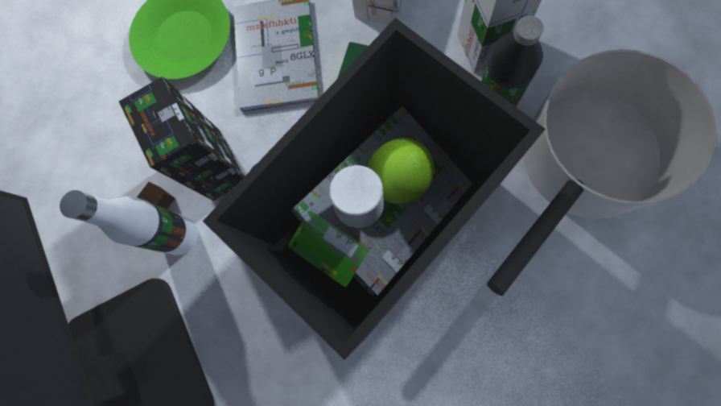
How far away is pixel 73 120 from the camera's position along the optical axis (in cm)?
75.7

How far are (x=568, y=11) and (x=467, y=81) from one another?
37.1cm

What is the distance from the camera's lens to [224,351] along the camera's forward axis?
65.5cm

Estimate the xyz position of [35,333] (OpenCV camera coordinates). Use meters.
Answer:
(-0.361, 0.145, 0.505)

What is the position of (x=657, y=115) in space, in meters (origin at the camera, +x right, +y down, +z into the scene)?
(0.418, -0.123, 0.641)

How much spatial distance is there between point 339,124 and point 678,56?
1.765ft

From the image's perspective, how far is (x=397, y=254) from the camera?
1.863 ft

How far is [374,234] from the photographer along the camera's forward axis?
563 millimetres

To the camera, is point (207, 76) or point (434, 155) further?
point (207, 76)

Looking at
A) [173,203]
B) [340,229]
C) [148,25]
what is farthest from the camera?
[148,25]

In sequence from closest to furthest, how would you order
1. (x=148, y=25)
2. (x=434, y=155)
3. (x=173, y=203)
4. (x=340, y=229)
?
(x=340, y=229)
(x=434, y=155)
(x=173, y=203)
(x=148, y=25)

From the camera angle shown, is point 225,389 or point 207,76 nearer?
point 225,389

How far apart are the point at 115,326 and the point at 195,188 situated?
24.2 cm

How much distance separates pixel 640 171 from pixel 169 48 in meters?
0.76

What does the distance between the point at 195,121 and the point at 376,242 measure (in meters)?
0.28

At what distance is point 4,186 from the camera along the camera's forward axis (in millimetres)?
743

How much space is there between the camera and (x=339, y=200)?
0.48 m

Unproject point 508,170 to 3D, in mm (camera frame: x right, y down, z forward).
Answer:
(146, -32, 450)

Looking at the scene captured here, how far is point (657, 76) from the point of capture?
0.59m

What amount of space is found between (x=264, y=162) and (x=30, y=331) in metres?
0.32

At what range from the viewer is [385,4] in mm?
692

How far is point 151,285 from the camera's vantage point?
675mm

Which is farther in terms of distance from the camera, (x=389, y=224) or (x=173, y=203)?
(x=173, y=203)
